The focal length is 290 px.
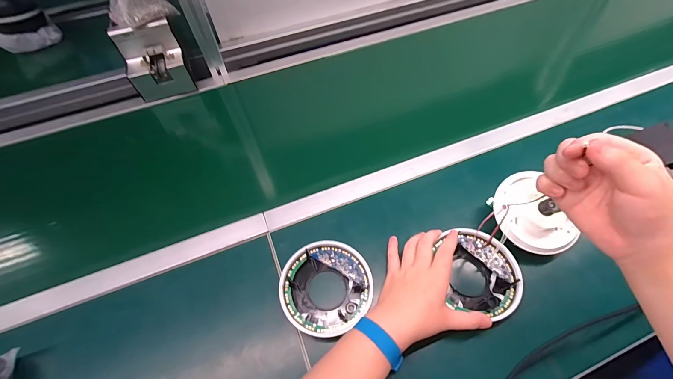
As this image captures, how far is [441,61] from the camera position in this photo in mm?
1952

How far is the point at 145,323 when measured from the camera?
0.477 meters

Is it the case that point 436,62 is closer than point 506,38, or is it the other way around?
point 506,38

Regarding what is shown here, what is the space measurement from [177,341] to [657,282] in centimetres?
63.5

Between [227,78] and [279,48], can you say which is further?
[279,48]

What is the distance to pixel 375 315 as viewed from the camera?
37.6 cm

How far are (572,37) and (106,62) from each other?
6.045 feet

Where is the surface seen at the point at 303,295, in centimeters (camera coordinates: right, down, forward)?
(-5.0, 15.7, 43.6)

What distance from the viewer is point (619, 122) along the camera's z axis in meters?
0.628

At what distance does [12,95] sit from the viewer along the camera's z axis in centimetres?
77.5

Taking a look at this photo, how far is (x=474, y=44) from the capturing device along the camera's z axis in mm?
1815

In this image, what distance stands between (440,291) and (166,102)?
729mm

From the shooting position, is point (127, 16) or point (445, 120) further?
point (445, 120)

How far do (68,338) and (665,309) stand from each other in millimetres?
710

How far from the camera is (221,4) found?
772 millimetres

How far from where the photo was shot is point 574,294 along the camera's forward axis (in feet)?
1.385

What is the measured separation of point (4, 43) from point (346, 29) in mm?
981

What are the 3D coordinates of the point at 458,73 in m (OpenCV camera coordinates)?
(0.817, -0.773, 1.979)

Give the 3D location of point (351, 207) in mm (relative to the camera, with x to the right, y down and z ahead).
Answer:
(27, 32, 528)

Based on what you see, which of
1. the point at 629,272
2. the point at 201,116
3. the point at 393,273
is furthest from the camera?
the point at 201,116

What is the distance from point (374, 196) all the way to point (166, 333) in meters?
0.425

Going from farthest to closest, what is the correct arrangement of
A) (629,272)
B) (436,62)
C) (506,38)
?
(436,62) → (506,38) → (629,272)

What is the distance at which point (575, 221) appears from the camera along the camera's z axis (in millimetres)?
326
